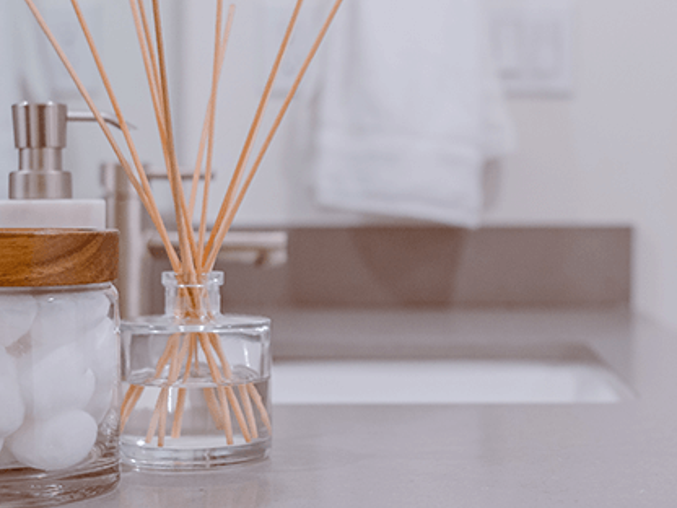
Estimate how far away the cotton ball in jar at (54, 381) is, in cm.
45.6
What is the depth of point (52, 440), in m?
0.460
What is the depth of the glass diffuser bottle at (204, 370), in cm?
54.2
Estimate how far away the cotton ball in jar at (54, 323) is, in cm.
46.3
